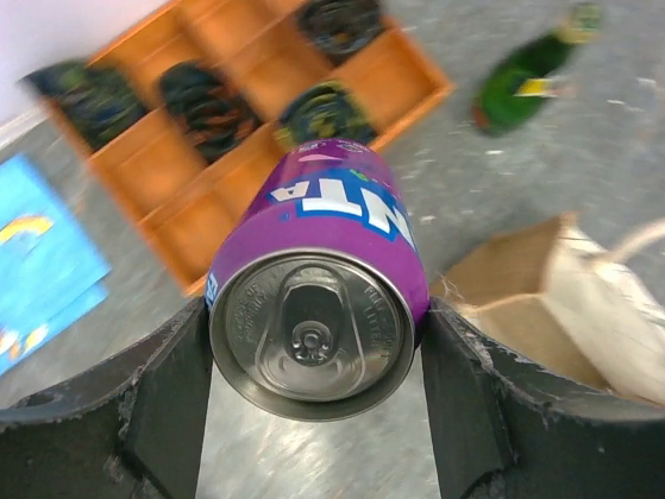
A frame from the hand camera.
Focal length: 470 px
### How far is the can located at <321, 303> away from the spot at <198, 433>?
1.8 in

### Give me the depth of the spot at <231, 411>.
19.2 in

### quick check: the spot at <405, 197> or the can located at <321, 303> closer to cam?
the can located at <321, 303>

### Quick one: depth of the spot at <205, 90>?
18.2 in

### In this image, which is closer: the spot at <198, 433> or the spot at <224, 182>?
the spot at <198, 433>

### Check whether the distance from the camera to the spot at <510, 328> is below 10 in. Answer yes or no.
no

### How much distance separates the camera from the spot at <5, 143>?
19.8 in

